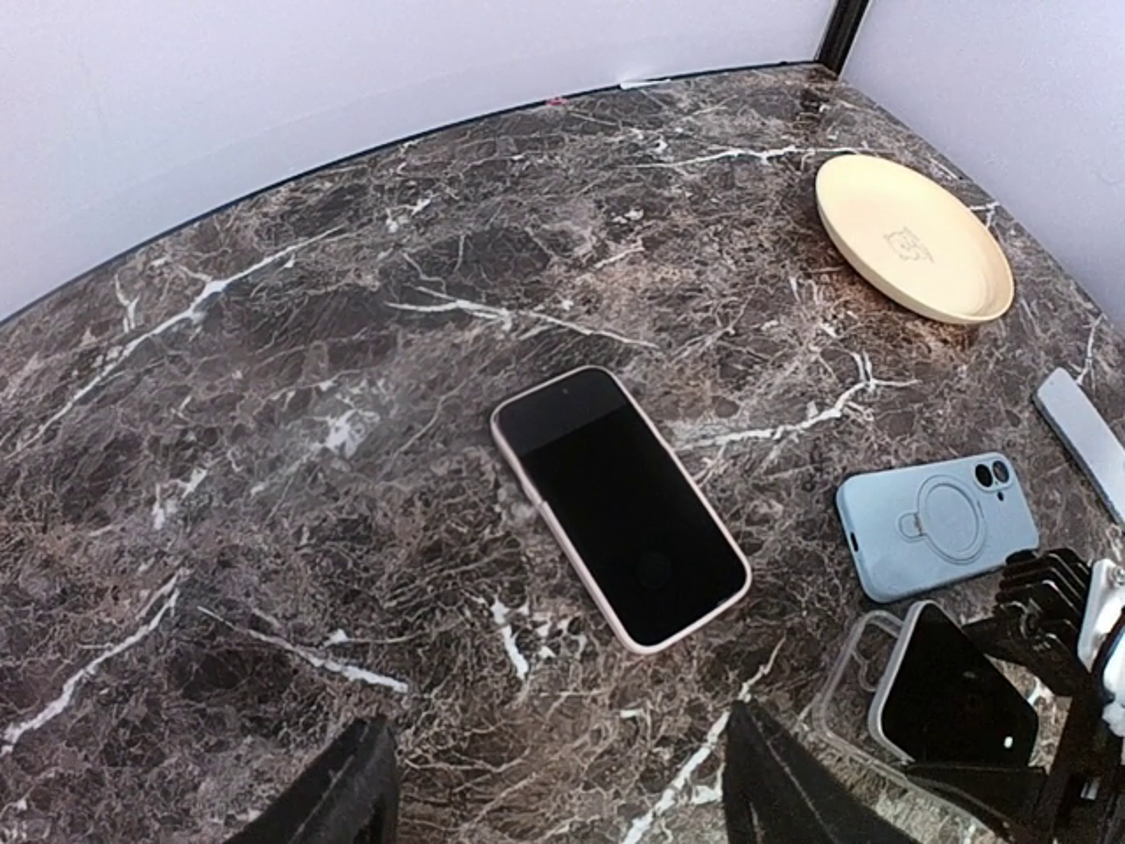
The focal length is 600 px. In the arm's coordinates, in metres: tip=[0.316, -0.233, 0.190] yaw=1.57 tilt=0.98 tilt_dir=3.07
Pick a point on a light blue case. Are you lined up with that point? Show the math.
Light blue case: pixel (927, 526)
Going straight down, the gripper lands at: (521, 756)
Offset right in the image ≈ 0.232 m
Offset up in the image ≈ 0.103 m
Image right, in the arm's axes = (cos(yaw), sin(yaw)) = (cos(1.57), sin(1.57)) = (0.001, 1.000)
Image up, in the arm's axes = (-sin(yaw), cos(yaw)) = (-1.000, 0.001)
Move = offset right × image right + offset up × image up = 0.232 × (0.001, 1.000) + 0.103 × (-1.000, 0.001) = (-0.103, 0.232) m
Target = tip + move = (0.316, -0.233) + (-0.103, 0.232) = (0.213, -0.001) m
Length of the move = √((-0.103)² + 0.232²) = 0.254 m
Lined up (within 0.02 m)? 0.254 ≥ 0.02, so no
